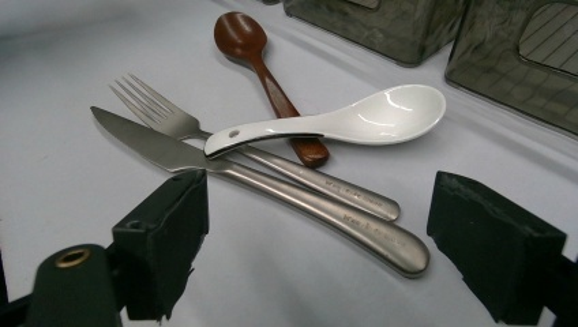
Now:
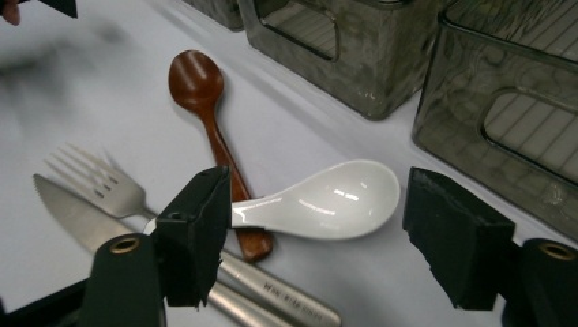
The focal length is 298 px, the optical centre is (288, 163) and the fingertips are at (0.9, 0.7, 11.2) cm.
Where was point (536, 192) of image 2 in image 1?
[566, 109]
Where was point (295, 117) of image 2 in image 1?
[335, 65]
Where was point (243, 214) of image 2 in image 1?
[299, 126]
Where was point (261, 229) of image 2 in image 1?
[317, 139]
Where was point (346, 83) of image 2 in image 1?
[385, 32]
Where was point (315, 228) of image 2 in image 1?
[370, 135]
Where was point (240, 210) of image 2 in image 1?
[296, 123]
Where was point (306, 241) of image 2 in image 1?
[360, 151]
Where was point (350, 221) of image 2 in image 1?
[402, 129]
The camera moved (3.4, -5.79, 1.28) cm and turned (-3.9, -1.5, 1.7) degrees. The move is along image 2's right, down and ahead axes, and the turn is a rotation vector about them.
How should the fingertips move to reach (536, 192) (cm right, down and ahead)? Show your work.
Same point in image 1: (566, 109)
Lens distortion: small
Without the rotation = (566, 109) rotated by (3.9, 1.5, -1.7) degrees = (584, 77)
Shift in y = 77 − 192 = -115 px
Pixels from centre = 77 − 163 = -86 px
Depth = (focal length × move down − pixels from centre × move ahead) / shift = (298 × (-5.79) − (-86) × 1.28) / (-115) = (-1725.42 − (-110.08)) / (-115) = -1615.34 / (-115) = 14.0 cm
Right of the camera ≈ 11.8 cm
Down from the camera ≈ 1.4 cm
From the fingertips = (right, down, depth) − fingertips = (11.8, 1.4, 14.0) − (0.9, 0.7, 11.2) = (10.9, 0.7, 2.8) cm
Between the fingers? no
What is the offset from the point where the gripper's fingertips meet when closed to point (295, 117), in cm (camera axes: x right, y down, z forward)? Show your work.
Same point in image 1: (335, 65)
Lens distortion: small
Without the rotation = (335, 65) rotated by (3.9, 1.5, -1.7) degrees = (341, 40)
Shift in y = 40 − 117 = -77 px
Pixels from centre = 40 − 163 = -123 px
Depth = (focal length × move down − pixels from centre × move ahead) / shift = (298 × (-5.79) − (-123) × 1.28) / (-77) = (-1725.42 − (-157.44)) / (-77) = -1567.98 / (-77) = 20.4 cm
Right of the camera = (x − centre x) × depth / focal length = (295 − 288) × 20.4 / 298 = 0.5 cm
Down from the camera = (y − centre y) × depth / focal length = (117 − 163) × 20.4 / 298 = -3.1 cm
From the fingertips = (right, down, depth) − fingertips = (0.5, -3.1, 20.4) − (0.9, 0.7, 11.2) = (-0.4, -3.8, 9.2) cm
Between the fingers? no
